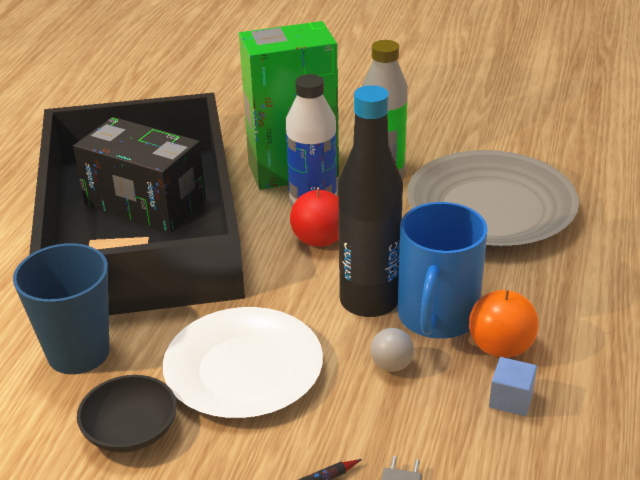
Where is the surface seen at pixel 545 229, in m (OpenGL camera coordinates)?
(0.240, 0.011, -1.084)

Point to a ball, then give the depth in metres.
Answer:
(392, 349), 0.911 metres

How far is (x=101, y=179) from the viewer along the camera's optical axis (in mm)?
1121

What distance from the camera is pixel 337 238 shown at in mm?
1076

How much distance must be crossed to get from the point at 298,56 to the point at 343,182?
0.741 ft

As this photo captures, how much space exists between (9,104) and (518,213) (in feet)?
2.276

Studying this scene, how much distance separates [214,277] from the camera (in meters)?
1.003

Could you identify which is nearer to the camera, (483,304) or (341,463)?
(341,463)

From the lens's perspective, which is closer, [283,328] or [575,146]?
[283,328]

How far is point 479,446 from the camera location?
862 millimetres

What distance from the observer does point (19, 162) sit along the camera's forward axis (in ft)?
4.076

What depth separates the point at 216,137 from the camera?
1.134m

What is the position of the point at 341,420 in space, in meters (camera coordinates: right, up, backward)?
(0.019, -0.158, -0.889)

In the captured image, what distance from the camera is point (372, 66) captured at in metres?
1.119

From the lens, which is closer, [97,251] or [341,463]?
[341,463]

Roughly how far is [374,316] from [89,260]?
27.8 centimetres

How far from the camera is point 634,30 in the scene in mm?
1499

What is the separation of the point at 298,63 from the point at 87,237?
0.298 metres

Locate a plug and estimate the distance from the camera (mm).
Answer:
[401, 474], 817 mm
